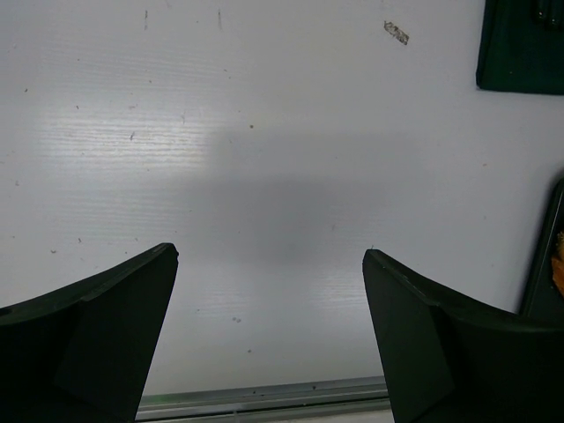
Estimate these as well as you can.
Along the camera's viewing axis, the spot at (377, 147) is 36 cm out.
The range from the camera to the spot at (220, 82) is 32 cm.
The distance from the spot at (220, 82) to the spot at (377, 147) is 17 cm.
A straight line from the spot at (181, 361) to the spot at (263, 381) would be 9 cm long.
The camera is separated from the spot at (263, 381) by 39 cm.
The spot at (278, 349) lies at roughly 38 cm from the camera.
